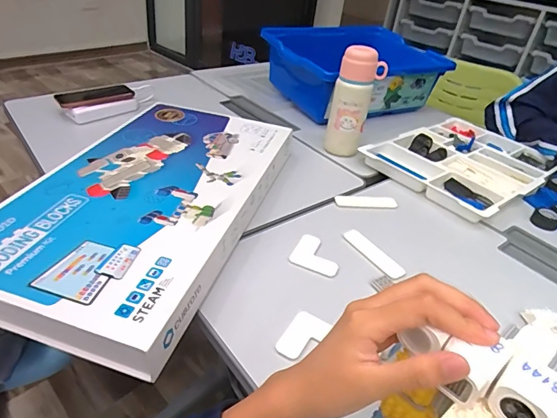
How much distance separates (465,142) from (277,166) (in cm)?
44.5

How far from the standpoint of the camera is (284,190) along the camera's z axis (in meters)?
0.73

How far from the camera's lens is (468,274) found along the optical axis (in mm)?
597

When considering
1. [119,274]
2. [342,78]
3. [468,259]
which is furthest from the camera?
[342,78]

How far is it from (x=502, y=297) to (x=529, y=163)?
1.591 feet

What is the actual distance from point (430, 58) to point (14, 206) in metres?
1.01

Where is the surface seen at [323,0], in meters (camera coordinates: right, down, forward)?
(0.241, -1.131, 2.271)

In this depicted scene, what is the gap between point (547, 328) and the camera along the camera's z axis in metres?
0.52

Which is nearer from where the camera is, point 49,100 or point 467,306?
point 467,306

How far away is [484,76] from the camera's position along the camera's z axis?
1474 mm

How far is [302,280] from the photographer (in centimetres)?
57.2

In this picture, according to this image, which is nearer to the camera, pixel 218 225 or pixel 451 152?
pixel 218 225

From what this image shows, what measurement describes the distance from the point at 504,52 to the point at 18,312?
240.0 cm

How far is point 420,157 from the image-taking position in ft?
2.79

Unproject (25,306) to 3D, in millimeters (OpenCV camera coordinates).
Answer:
(-255, 99, 406)

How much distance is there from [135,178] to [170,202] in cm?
8.5

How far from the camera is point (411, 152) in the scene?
2.805 feet

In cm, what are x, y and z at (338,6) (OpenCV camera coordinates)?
(33.1, -113.7, 234.5)

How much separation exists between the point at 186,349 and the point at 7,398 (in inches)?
17.24

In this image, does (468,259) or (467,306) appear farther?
(468,259)

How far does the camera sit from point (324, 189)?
74.4 centimetres

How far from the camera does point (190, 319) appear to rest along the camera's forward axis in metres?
0.47

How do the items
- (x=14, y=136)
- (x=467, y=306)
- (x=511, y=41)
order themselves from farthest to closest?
(x=511, y=41) > (x=14, y=136) > (x=467, y=306)
